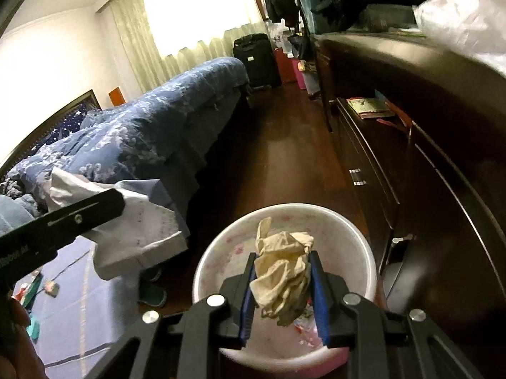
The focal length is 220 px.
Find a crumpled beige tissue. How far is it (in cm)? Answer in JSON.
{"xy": [282, 276], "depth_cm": 9.1}
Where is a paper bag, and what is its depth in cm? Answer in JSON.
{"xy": [139, 237], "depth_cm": 12.8}
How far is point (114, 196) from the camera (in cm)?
10.9
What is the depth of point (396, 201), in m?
0.359
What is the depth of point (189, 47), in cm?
225.5
